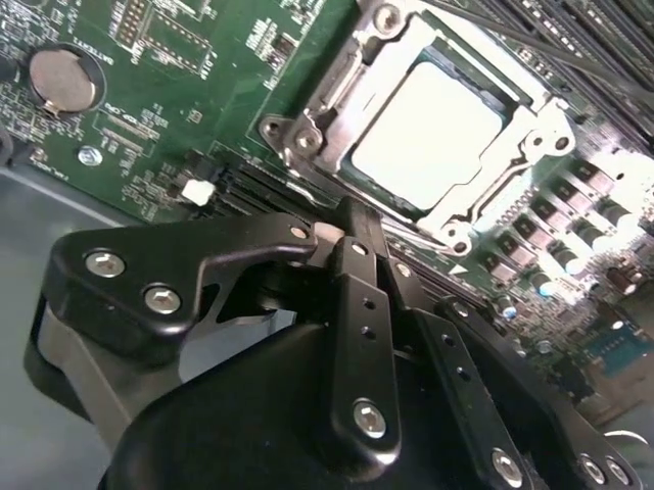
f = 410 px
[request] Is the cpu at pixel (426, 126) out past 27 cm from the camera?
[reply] No.
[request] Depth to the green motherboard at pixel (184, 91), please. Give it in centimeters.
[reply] 14.2
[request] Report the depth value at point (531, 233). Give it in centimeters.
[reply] 17.0
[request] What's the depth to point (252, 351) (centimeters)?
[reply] 7.5
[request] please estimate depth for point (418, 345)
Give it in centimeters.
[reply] 9.2
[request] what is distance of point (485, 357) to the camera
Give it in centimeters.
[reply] 10.4
